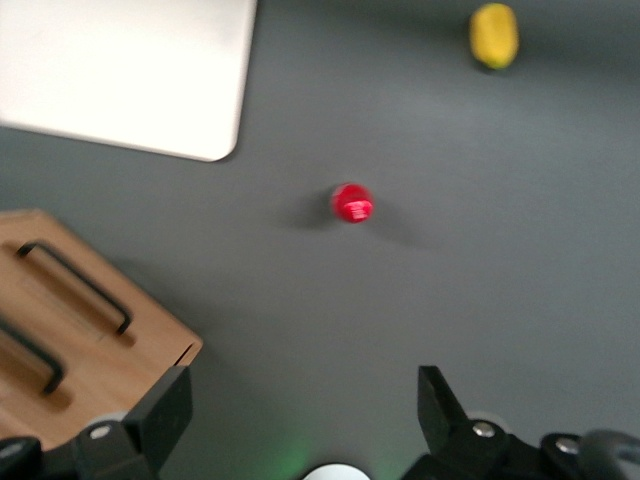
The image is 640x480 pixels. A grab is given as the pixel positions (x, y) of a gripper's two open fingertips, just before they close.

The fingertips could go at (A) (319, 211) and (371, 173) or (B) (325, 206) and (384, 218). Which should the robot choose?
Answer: B

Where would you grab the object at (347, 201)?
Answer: [[337, 221], [369, 189]]

